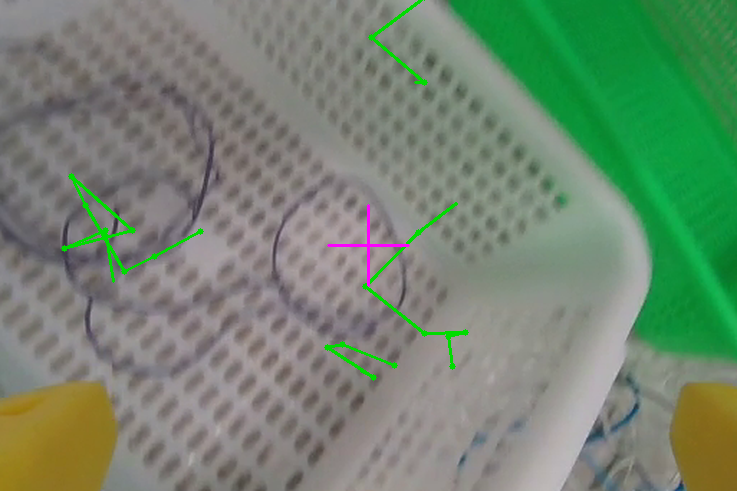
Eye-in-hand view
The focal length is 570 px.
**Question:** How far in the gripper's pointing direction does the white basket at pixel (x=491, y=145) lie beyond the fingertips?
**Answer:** ~0.197 m

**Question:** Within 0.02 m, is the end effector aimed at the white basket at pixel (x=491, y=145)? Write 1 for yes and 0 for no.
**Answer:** 0

